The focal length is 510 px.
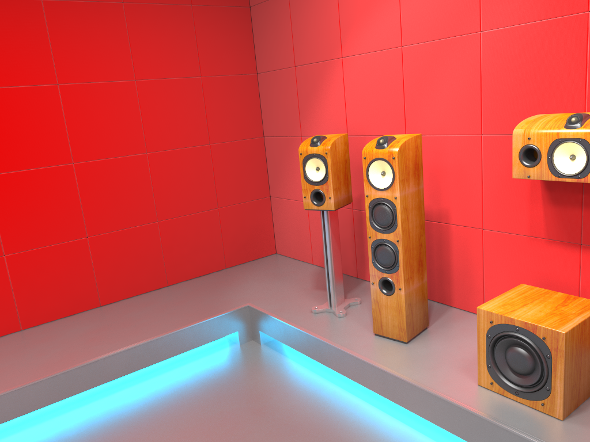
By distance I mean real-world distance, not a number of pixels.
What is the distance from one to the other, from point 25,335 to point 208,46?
234cm

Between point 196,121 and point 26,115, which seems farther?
point 196,121

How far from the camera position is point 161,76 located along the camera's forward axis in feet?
11.8

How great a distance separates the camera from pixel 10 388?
2536 millimetres

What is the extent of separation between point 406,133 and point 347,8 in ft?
2.89

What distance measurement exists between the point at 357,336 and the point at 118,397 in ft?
4.49

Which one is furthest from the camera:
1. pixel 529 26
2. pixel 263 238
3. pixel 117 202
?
pixel 263 238

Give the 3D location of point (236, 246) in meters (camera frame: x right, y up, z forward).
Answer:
(-0.48, -0.20, 4.15)

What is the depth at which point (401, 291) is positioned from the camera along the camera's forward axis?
255 cm

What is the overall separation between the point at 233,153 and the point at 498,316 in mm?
2547

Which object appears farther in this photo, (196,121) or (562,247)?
(196,121)

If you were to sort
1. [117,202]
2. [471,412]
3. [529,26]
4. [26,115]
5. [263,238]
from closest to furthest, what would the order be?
[471,412] < [529,26] < [26,115] < [117,202] < [263,238]

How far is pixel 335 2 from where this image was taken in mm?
3226

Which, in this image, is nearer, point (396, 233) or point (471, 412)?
point (471, 412)

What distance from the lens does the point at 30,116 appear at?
3136mm

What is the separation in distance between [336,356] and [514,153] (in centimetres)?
132

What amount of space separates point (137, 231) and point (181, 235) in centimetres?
34

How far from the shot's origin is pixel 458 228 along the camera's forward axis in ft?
9.31

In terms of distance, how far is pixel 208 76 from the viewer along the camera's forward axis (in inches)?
150

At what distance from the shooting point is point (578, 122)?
202 centimetres

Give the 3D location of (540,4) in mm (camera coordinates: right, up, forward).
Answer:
(1080, 950, 2245)

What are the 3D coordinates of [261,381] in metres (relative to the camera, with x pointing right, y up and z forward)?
(-0.19, -0.90, 2.86)

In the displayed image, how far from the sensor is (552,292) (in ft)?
7.16
